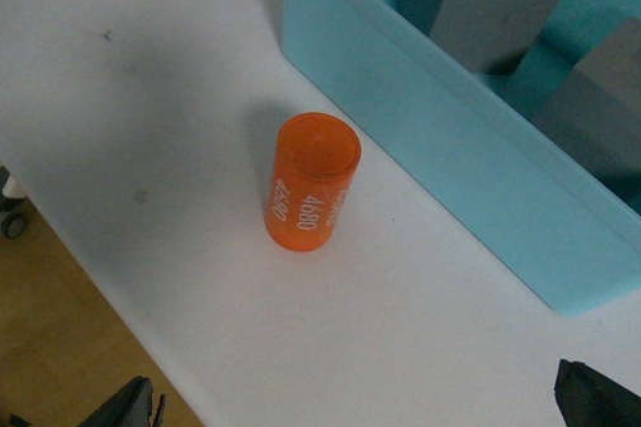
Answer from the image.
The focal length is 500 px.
Check whether the box at (451, 124) sits less than 18 centimetres away from the jaw tips. Reply YES or NO.

NO.

Is 40 centimetres more than the distance from the fingertips to the orange cylinder? Reply YES or NO.

YES.

